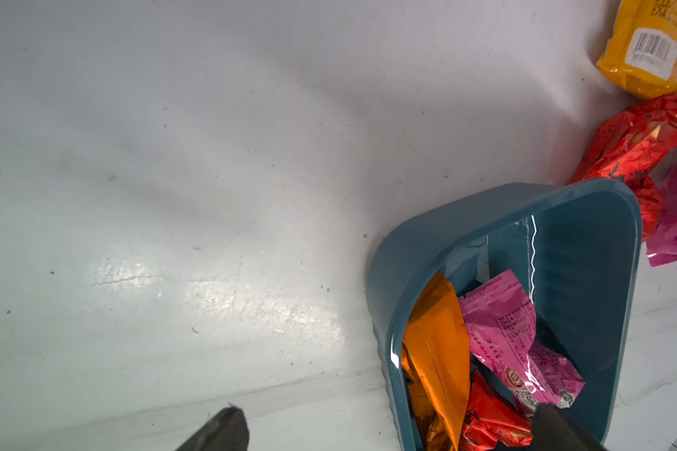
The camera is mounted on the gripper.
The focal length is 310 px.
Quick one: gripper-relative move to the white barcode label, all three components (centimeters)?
17.0cm to the right, 10.0cm up, 15.1cm forward.
